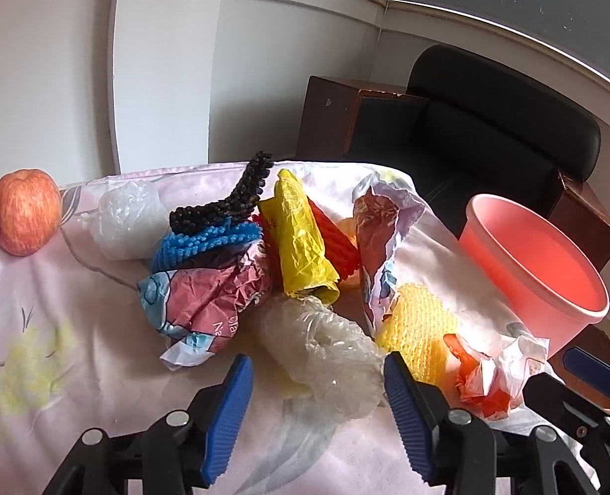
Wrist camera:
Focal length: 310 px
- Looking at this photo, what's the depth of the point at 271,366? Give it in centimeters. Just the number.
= 17.1
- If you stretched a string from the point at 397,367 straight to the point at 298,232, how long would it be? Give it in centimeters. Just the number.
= 9.7
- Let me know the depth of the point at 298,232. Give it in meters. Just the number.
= 0.175
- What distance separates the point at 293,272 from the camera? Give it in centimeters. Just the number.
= 16.4
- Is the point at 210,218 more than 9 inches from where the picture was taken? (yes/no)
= No
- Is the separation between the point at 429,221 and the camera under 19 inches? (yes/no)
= Yes
